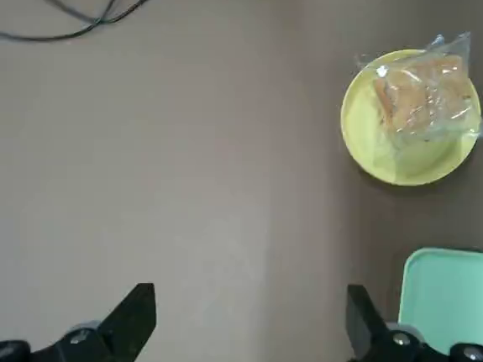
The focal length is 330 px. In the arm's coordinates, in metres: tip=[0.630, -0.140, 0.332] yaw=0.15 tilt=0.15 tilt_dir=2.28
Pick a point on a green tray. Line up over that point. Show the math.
Green tray: at (462, 296)
Where the gripper would land: (285, 217)
Error right in the image ≈ 0.252 m
Error up in the image ≈ -0.113 m
Image right, in the arm's axes = (cos(yaw), sin(yaw)) = (cos(0.15), sin(0.15)) = (0.989, 0.149)
Image up, in the arm's axes = (-sin(yaw), cos(yaw)) = (-0.149, 0.989)
Move = error right × image right + error up × image up = 0.252 × (0.989, 0.149) + (-0.113) × (-0.149, 0.989) = (0.266, -0.074) m
Goal = tip + move = (0.630, -0.140) + (0.266, -0.074) = (0.896, -0.214) m
Distance to move = √(0.266² + (-0.074)²) = 0.276 m
Lined up to begin with (within 0.02 m)? 0.276 ≥ 0.02, so no
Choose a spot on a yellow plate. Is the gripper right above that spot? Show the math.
Yellow plate: at (426, 162)
Where the gripper would land: (285, 217)
Error right in the image ≈ 0.200 m
Error up in the image ≈ 0.079 m
Image right, in the arm's axes = (cos(yaw), sin(yaw)) = (cos(0.15), sin(0.15)) = (0.989, 0.149)
Image up, in the arm's axes = (-sin(yaw), cos(yaw)) = (-0.149, 0.989)
Move = error right × image right + error up × image up = 0.200 × (0.989, 0.149) + 0.079 × (-0.149, 0.989) = (0.186, 0.108) m
Goal = tip + move = (0.630, -0.140) + (0.186, 0.108) = (0.816, -0.032) m
Distance to move = √(0.186² + 0.108²) = 0.215 m
Lined up (within 0.02 m)? 0.215 ≥ 0.02, so no
